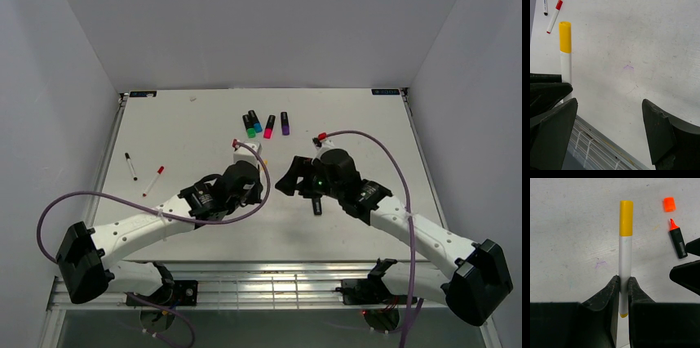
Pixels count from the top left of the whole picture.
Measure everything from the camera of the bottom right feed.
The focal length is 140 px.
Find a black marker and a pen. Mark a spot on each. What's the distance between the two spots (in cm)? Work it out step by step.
Black marker: pixel (678, 239), depth ≈ 33.3 cm
Pen: pixel (625, 259), depth ≈ 13.2 cm
Gap across the image ≈ 13.4 cm
Depth gap = 33.3 - 13.2 = 20.1 cm
Total distance = √(gap across the image² + depth gap²) = √(13.4² + 20.1²) = 24.2 cm
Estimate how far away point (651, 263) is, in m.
0.330
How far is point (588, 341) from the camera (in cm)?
5.3
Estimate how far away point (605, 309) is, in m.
0.067
